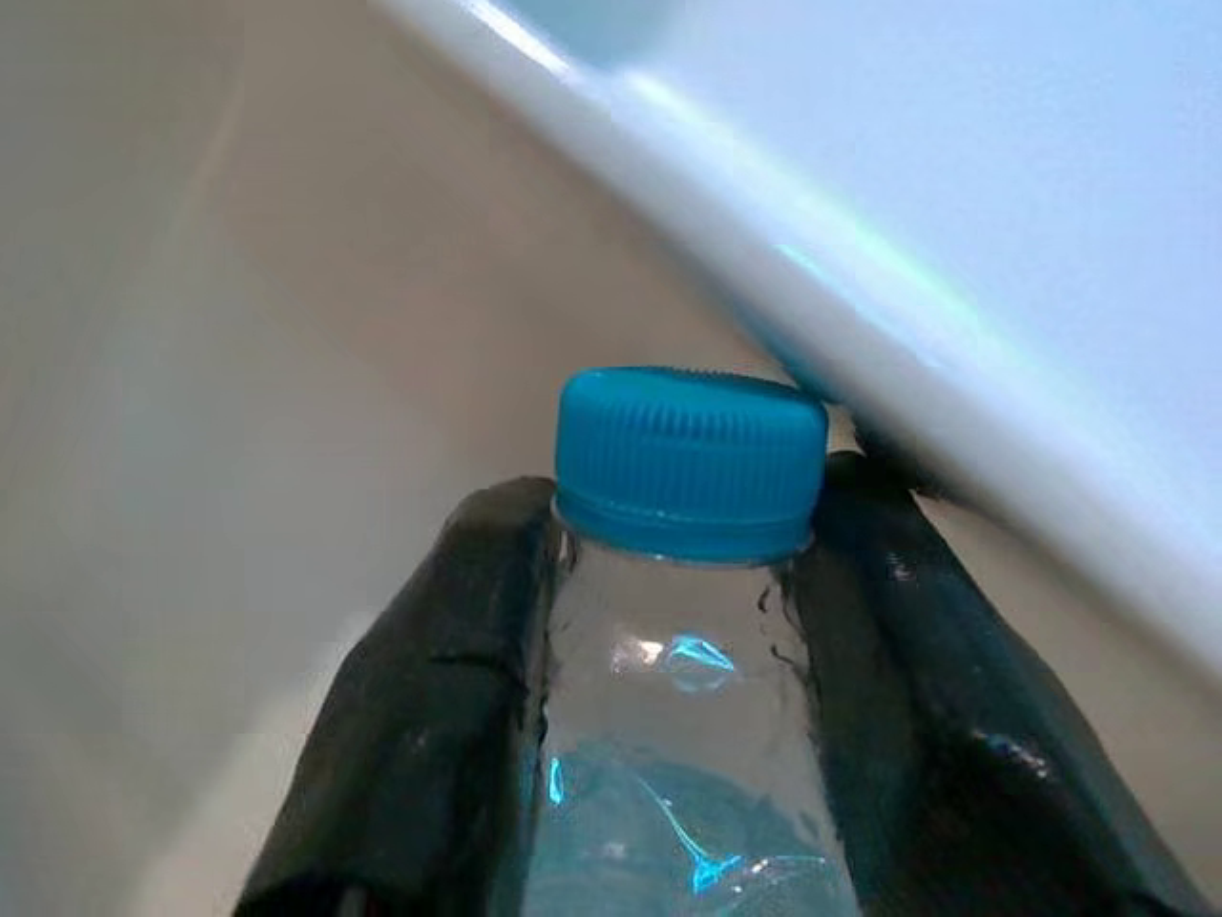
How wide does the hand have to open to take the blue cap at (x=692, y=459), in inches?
0.8 inches.

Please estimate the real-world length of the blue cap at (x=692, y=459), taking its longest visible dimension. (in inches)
1.1 inches.

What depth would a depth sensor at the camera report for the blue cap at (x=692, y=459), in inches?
2.8 inches.

